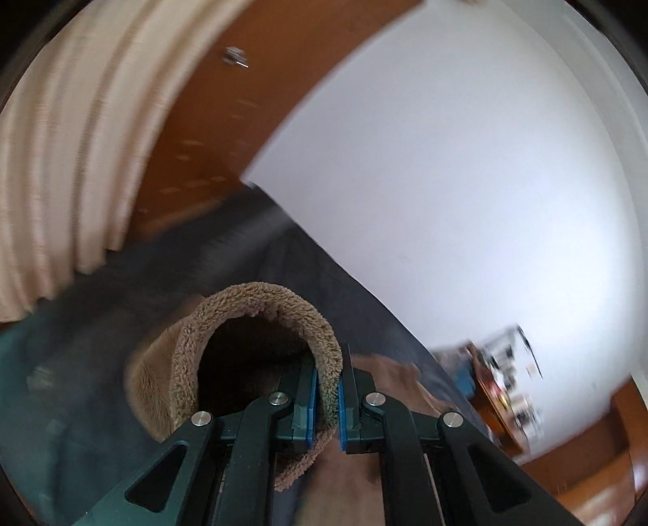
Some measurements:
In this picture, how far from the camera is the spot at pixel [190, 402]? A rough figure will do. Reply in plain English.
Its depth is about 76 mm.
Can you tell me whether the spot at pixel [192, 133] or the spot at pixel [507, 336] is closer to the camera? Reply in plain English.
That's the spot at pixel [192, 133].
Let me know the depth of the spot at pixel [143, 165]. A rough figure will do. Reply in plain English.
Its depth is about 595 mm.
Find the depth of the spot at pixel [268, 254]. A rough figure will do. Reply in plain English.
Its depth is about 433 mm.
